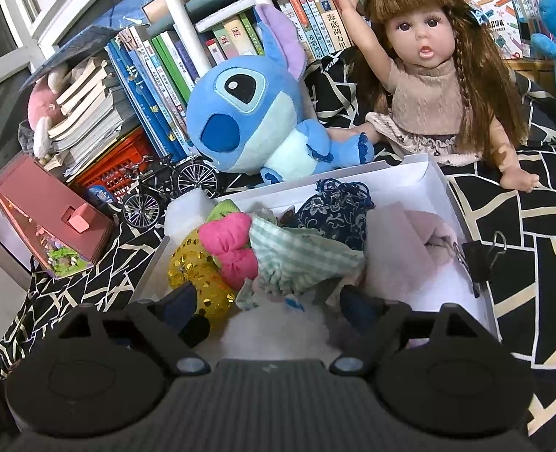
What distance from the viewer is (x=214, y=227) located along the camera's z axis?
210 mm

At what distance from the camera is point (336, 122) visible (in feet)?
1.120

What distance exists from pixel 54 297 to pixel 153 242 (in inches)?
11.07

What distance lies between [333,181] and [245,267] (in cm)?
12.3

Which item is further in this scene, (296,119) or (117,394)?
(296,119)

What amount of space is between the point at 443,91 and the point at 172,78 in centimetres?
36.1

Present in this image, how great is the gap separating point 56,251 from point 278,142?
477 millimetres

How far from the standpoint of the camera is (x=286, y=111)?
0.826ft

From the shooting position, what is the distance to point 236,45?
31.3cm

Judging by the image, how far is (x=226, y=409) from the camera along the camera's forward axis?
4.2 cm

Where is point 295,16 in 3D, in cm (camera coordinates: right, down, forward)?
(2.5, -27.3, 27.8)

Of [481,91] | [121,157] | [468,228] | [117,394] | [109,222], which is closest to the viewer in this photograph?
[117,394]

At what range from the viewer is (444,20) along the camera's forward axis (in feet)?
0.502

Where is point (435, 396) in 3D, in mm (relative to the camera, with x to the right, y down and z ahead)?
(33, 35, 41)

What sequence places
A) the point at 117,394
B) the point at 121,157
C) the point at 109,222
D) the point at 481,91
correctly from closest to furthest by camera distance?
the point at 117,394
the point at 481,91
the point at 121,157
the point at 109,222

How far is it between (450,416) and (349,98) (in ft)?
1.149

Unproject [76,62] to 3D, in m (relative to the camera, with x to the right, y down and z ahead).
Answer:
(-0.345, -0.281, 0.306)

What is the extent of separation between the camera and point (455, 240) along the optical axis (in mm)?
150

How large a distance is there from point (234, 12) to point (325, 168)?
24.1 cm

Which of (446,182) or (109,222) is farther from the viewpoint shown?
(109,222)

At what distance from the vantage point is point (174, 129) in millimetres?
378

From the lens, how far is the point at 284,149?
0.907 ft

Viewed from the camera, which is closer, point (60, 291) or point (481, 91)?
point (481, 91)
